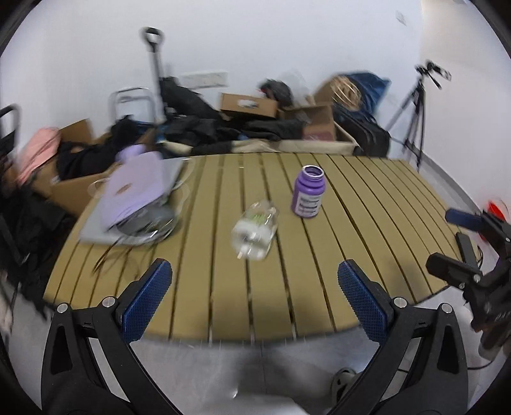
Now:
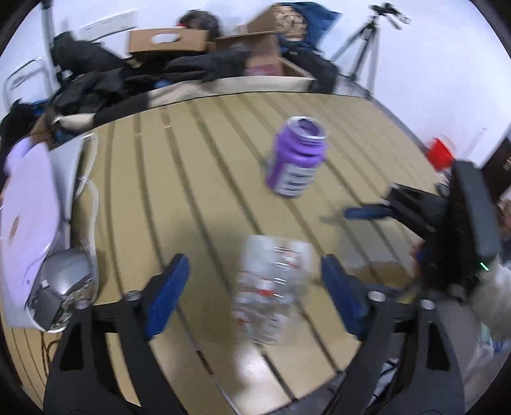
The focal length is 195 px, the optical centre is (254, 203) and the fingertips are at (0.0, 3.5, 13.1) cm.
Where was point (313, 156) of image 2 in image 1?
[315, 188]
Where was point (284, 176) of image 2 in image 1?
[298, 201]
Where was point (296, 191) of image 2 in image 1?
[305, 212]
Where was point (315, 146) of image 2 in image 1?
[316, 181]
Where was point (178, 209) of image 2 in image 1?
[233, 216]
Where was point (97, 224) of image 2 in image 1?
[184, 204]
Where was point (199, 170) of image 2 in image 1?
[253, 196]
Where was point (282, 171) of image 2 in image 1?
[298, 198]
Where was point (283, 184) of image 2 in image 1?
[297, 206]
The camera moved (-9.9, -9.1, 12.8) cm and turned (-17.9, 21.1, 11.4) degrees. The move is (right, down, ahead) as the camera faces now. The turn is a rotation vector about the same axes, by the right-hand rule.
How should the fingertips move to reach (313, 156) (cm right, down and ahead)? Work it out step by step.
In image 1: (315, 188)
Lens distortion: small
Without the rotation = (315, 188) rotated by (17.9, -21.1, -11.4) degrees = (232, 120)
Parallax in x = 232 - 313 = -81 px
Pixels from centre = 232 - 254 = -22 px
Depth = (focal length × move right - pixels from centre × move ahead) / parallax = (195 × (-9.9) - (-22) × 12.8) / (-81) = (-1930.5 - (-281.6)) / (-81) = -1648.9 / (-81) = 20.4 cm
Right of the camera ≈ 6.5 cm
Down from the camera ≈ -5.2 cm
From the fingertips = (right, down, depth) - fingertips = (6.5, -5.2, 20.4) - (0.0, 3.5, 13.1) = (6.5, -8.7, 7.3) cm
Would the fingertips close on that exact spot? no
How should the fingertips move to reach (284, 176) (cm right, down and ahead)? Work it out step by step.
In image 1: (298, 201)
Lens distortion: small
Without the rotation = (298, 201) rotated by (17.9, -21.1, -11.4) degrees = (218, 136)
Parallax in x = 218 - 284 = -66 px
Pixels from centre = 218 - 254 = -36 px
Depth = (focal length × move right - pixels from centre × move ahead) / parallax = (195 × (-9.9) - (-36) × 12.8) / (-66) = (-1930.5 - (-460.8)) / (-66) = -1469.7 / (-66) = 22.3 cm
Right of the camera = (x - centre x) × depth / focal length = (284 - 254) × 22.3 / 195 = 3.4 cm
Down from the camera = (y - centre y) × depth / focal length = (176 - 203) × 22.3 / 195 = -3.1 cm
From the fingertips = (right, down, depth) - fingertips = (3.4, -3.1, 22.3) - (0.0, 3.5, 13.1) = (3.4, -6.6, 9.2) cm
Would the fingertips close on that exact spot? no
